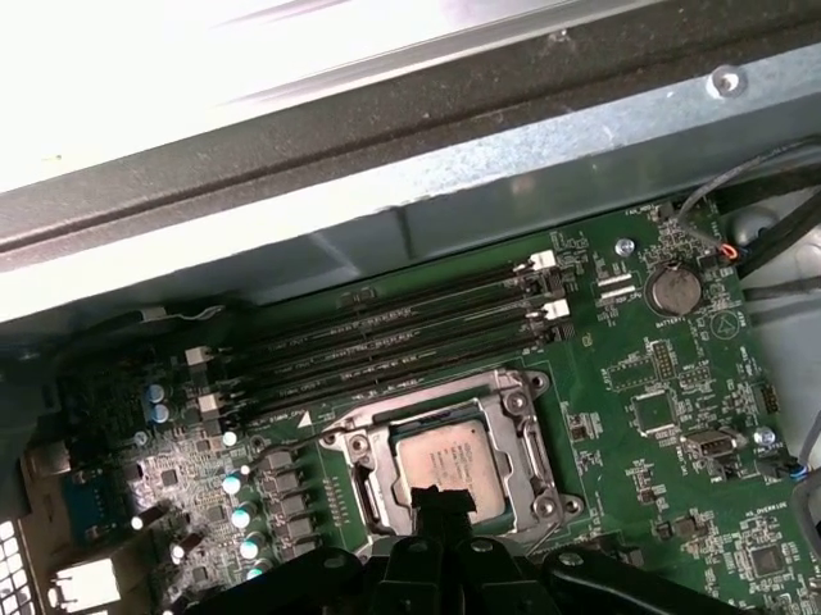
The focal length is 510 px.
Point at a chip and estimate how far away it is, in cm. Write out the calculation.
Pixel: (449, 458)
Opposite edges: (404, 489), (495, 464)
Size in the image = sqrt((495 - 404)^2 + (489 - 464)^2) = 94 px
Actual size ≈ 3.9 cm
Depth = focal length * actual size / size in the image = 510 * 3.9 / 94 = 21.2 cm
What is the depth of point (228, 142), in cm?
7.4
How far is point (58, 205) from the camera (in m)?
0.075
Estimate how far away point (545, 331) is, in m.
0.216
